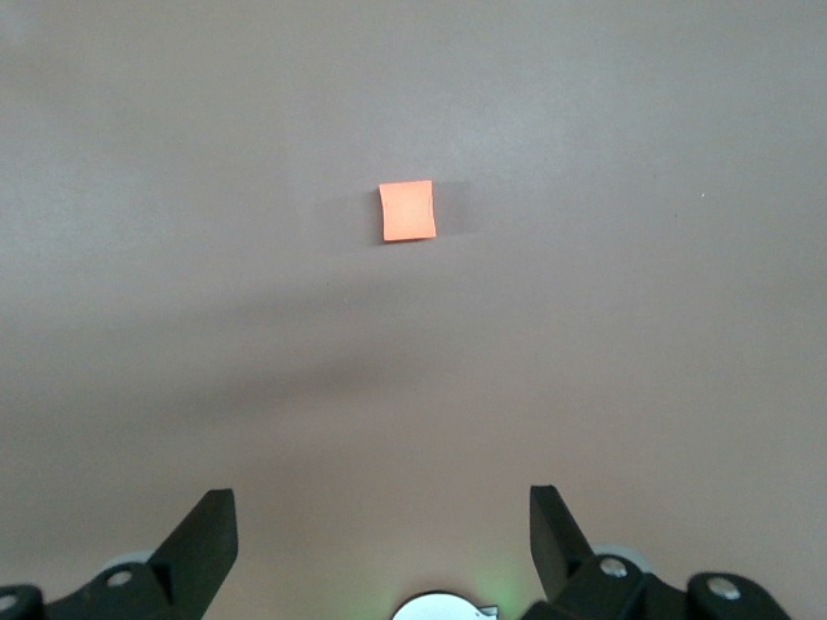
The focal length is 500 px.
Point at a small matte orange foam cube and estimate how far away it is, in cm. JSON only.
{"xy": [406, 200], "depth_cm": 59.6}
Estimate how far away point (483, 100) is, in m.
0.590
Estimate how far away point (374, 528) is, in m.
0.705
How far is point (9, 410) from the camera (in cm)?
66.3
